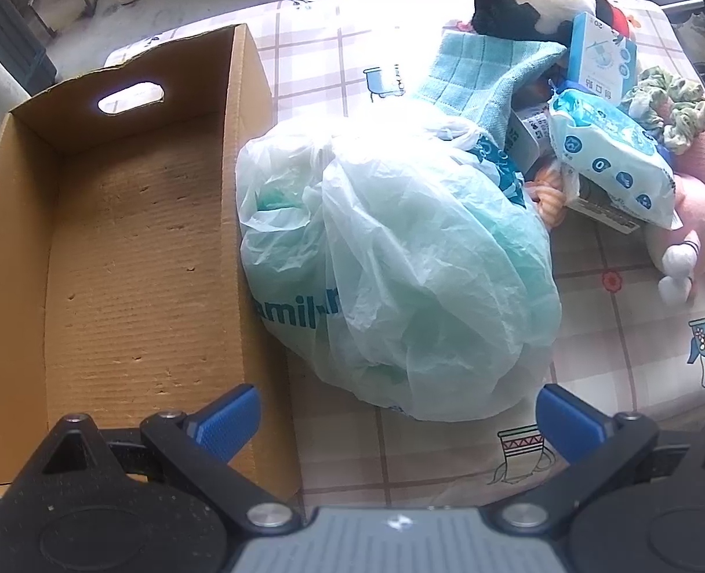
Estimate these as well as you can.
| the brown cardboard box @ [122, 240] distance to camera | 40 centimeters |
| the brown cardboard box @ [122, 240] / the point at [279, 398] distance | 24 centimeters |
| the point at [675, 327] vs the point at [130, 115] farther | The point at [130, 115] |
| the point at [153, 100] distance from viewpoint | 39 centimeters |
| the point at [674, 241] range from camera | 28 centimeters |
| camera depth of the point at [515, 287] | 23 centimeters |
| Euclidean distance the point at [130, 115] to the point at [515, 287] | 41 centimeters |
